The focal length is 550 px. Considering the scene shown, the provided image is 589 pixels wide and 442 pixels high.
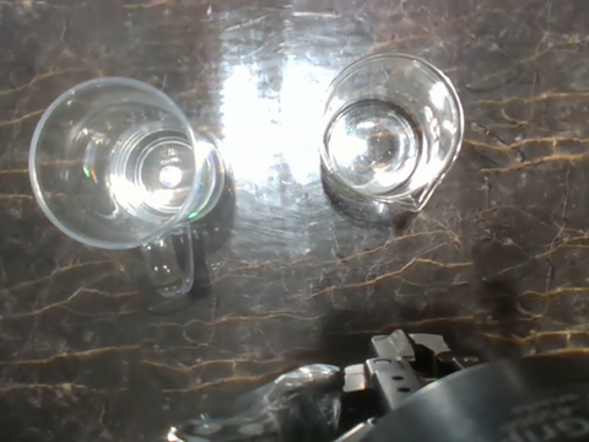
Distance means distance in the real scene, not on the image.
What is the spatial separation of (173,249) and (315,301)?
11.7cm

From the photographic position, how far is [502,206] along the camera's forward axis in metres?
0.420

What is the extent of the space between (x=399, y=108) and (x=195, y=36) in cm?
16.4

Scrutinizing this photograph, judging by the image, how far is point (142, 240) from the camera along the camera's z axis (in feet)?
1.026

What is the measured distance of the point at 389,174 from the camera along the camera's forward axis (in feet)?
1.388

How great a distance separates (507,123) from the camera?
16.46 inches

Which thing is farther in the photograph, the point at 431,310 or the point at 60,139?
the point at 431,310

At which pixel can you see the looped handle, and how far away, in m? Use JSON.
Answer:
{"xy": [172, 259], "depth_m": 0.432}

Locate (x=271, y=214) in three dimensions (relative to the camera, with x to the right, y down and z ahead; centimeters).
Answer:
(-1.7, -0.5, 42.8)

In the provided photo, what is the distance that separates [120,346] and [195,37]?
9.62 inches

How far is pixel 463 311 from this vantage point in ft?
1.391

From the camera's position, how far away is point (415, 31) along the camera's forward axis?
0.419m

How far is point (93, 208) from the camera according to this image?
0.340 metres

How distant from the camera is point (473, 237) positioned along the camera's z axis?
42.2 cm

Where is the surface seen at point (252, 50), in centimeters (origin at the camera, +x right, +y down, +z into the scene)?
(-3.2, -12.9, 42.5)

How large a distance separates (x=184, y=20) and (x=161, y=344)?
0.248m
